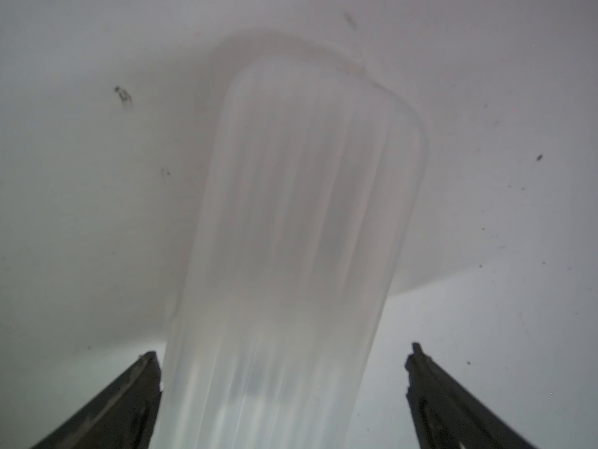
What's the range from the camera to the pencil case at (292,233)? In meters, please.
0.106 meters
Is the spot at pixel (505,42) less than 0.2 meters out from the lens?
Yes
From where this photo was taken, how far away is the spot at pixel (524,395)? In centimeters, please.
14.9 centimeters
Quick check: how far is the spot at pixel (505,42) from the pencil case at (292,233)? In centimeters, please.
11.9 centimeters
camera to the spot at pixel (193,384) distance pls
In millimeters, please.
106 millimeters
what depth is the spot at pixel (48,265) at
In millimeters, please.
86 millimeters
